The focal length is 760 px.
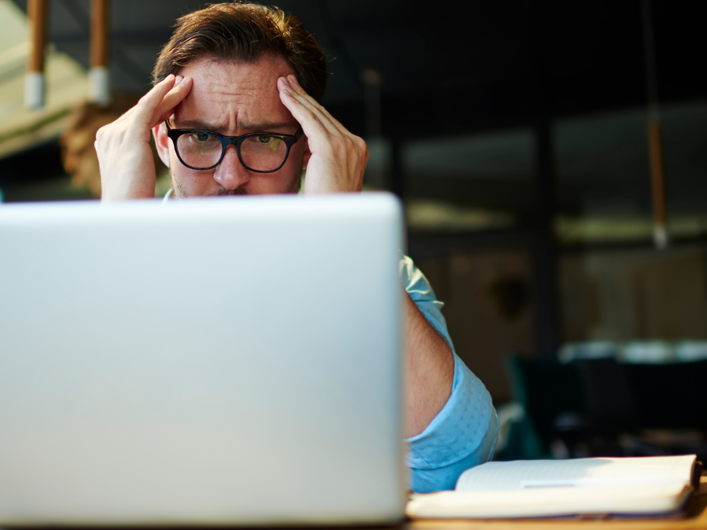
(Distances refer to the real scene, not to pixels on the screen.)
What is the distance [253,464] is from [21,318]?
193 millimetres

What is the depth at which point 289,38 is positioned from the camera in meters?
1.47

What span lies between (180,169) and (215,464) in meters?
0.91

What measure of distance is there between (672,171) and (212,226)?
22.4ft

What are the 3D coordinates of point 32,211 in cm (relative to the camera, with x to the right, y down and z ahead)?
(-23, -4, 52)

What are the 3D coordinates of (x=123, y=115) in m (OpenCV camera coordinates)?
(-0.37, -0.24, 1.21)

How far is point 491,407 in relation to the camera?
1058 millimetres

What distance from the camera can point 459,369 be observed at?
1025mm

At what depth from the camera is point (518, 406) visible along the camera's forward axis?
16.7 feet

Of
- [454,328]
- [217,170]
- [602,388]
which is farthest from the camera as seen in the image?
[454,328]

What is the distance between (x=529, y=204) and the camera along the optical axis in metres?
7.07

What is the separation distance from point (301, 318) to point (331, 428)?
0.08 meters

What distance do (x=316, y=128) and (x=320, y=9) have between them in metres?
4.24

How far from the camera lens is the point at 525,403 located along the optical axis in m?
4.58

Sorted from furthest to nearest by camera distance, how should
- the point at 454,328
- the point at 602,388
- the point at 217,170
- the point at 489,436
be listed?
the point at 454,328
the point at 602,388
the point at 217,170
the point at 489,436

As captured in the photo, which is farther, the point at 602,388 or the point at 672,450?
the point at 602,388

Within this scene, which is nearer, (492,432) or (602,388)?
(492,432)

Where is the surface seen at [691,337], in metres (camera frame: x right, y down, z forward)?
(2.90, 0.63, 6.80)

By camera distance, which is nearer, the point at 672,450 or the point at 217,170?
the point at 217,170

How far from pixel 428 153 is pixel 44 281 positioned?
681cm

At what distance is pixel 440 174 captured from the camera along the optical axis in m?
7.26

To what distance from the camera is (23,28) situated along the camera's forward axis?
557cm

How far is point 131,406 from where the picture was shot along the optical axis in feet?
1.70
